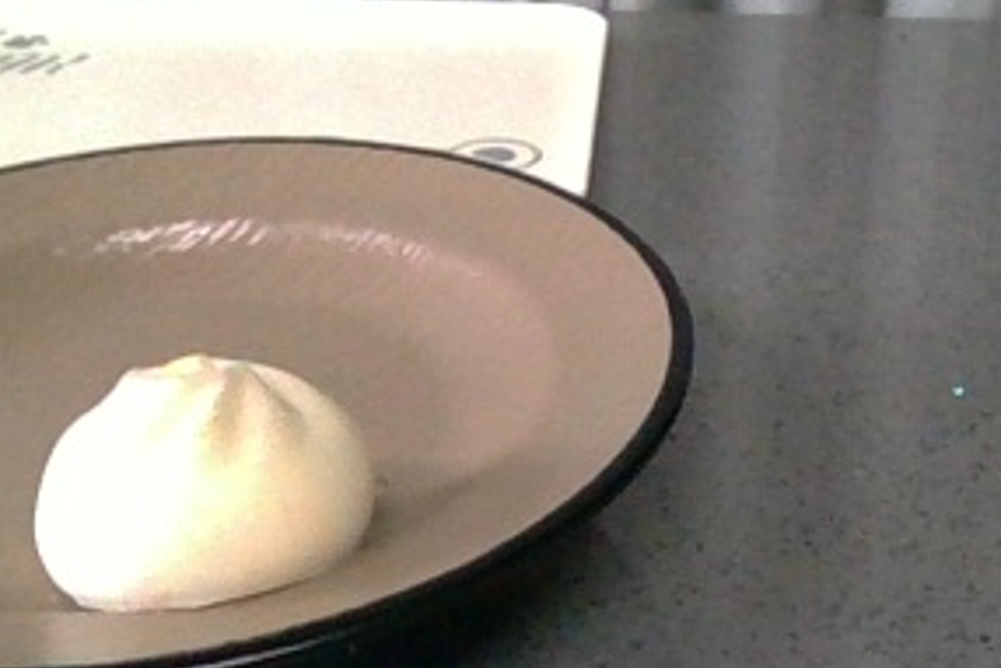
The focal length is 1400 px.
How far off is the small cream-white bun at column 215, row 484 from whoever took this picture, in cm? 22.6 cm
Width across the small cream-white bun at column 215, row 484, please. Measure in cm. 5.6 cm
